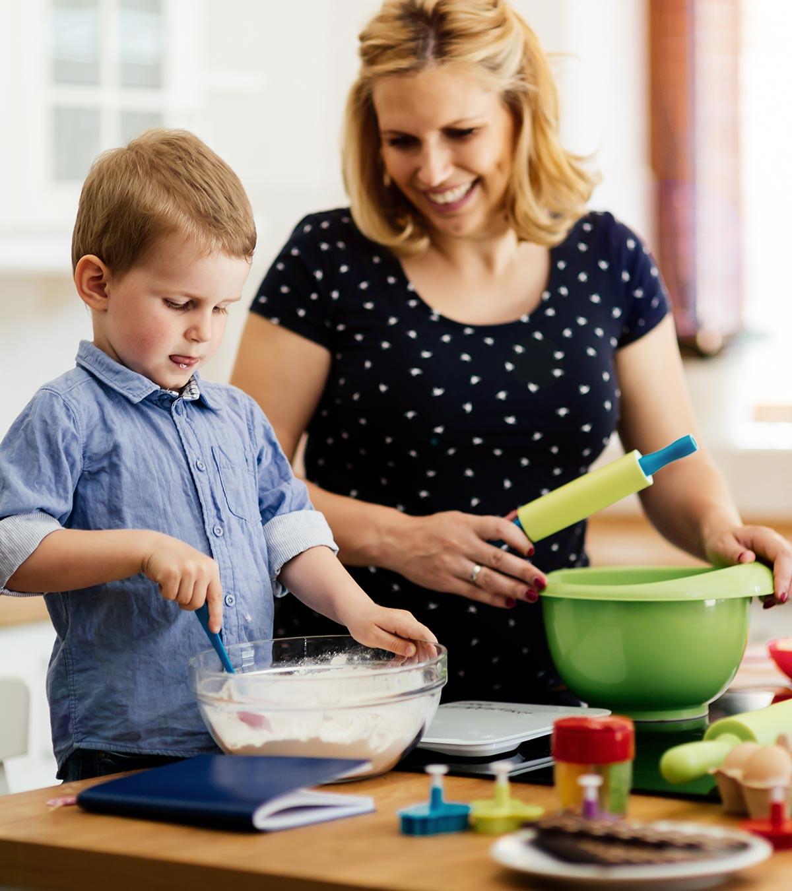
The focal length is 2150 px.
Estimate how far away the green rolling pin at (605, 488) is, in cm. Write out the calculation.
Edges: (520, 529), (695, 442)
Real span ≈ 19.7 cm
Apparent span = sqrt((695 - 520)^2 + (529 - 442)^2) = 195 px
Distance = focal length * real span / apparent span = 2150 * 19.7 / 195 = 217.2 cm
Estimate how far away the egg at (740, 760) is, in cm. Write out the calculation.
Edges: (747, 741), (728, 776)
Real span ≈ 3.2 cm
Apparent span = sqrt((747 - 728)^2 + (776 - 741)^2) = 40 px
Distance = focal length * real span / apparent span = 2150 * 3.2 / 40 = 172.0 cm
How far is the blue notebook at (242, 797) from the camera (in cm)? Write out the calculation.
Edges: (78, 795), (373, 805)
Real span ≈ 24.2 cm
Apparent span = sqrt((373 - 78)^2 + (805 - 795)^2) = 295 px
Distance = focal length * real span / apparent span = 2150 * 24.2 / 295 = 176.4 cm
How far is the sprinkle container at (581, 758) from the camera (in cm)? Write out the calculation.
Edges: (611, 715), (611, 813)
Real span ≈ 7.9 cm
Apparent span = 813 - 715 = 98 px
Distance = focal length * real span / apparent span = 2150 * 7.9 / 98 = 173.3 cm
